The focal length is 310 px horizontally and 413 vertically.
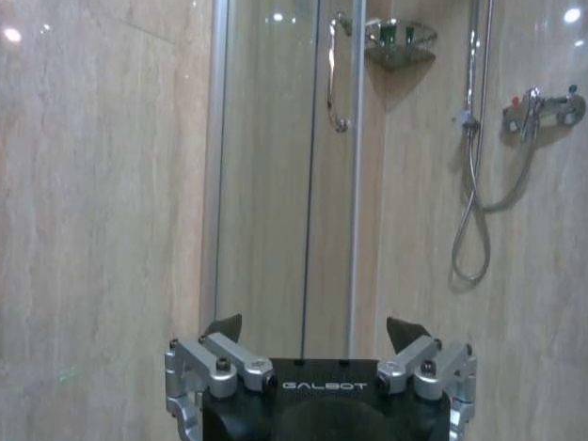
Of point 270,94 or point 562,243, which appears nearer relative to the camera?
point 270,94

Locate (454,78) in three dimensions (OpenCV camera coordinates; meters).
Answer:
(0.634, -0.420, 1.201)

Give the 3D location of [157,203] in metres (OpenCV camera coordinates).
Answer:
(-0.344, -0.032, 0.778)

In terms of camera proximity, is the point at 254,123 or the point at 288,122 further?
the point at 254,123

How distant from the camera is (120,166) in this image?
2.372 feet

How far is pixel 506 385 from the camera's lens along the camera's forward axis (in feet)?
3.31

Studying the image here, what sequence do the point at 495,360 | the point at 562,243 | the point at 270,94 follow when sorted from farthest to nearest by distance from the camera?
the point at 495,360 → the point at 562,243 → the point at 270,94

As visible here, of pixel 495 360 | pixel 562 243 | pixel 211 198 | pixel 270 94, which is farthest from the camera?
pixel 495 360

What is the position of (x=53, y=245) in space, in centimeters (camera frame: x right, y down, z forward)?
(-50.5, 4.0, 64.8)

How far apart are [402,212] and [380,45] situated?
532 mm

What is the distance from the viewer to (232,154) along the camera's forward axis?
0.83 m

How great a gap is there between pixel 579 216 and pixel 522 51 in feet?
1.49

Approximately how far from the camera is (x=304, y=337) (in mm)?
606

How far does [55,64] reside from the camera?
0.64 m

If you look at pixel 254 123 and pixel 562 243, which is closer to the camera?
pixel 254 123

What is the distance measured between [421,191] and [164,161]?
979mm

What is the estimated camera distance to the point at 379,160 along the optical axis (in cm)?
137.3

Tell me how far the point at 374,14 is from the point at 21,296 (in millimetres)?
1348

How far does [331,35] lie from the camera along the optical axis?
1.880ft

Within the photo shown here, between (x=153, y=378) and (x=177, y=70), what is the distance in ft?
1.96

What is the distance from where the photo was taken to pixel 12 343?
2.013 ft

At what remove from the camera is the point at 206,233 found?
0.84 meters

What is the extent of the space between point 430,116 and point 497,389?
0.80 metres
